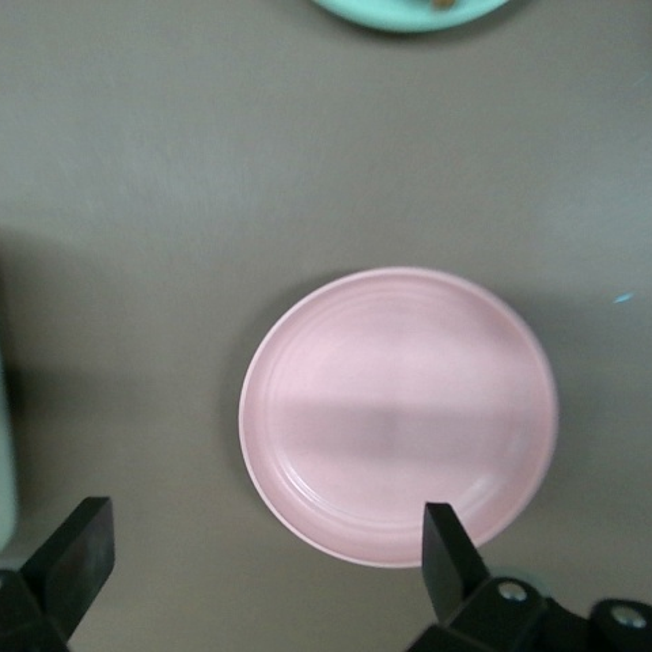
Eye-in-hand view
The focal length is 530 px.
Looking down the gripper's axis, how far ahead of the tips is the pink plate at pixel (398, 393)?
189 millimeters from the fingertips.
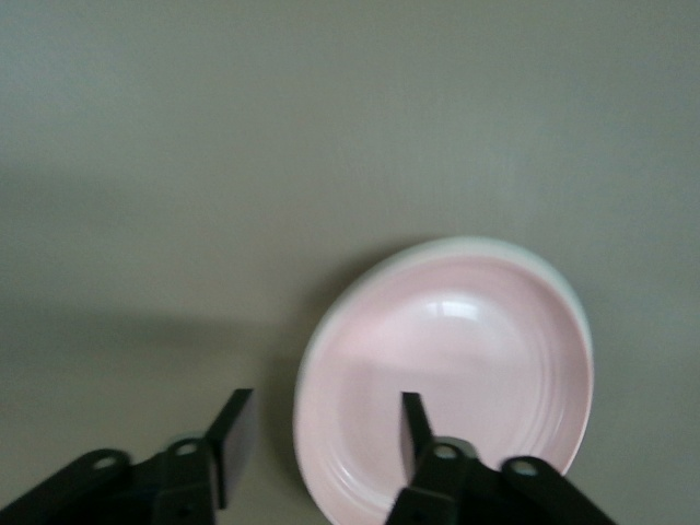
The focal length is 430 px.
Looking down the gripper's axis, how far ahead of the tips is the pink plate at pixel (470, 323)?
92 millimeters from the fingertips.
